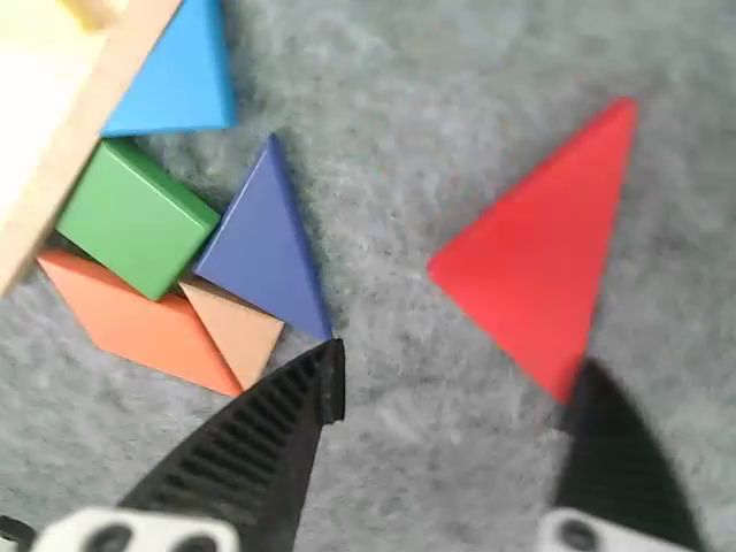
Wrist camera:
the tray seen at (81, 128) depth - 139 millimeters
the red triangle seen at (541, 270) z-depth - 156 millimeters
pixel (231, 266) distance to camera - 159 millimeters
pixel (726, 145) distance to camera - 144 millimeters
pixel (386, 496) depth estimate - 212 millimeters
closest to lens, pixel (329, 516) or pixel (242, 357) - pixel (242, 357)
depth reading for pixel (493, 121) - 144 millimeters
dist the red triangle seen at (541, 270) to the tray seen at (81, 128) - 134 millimeters
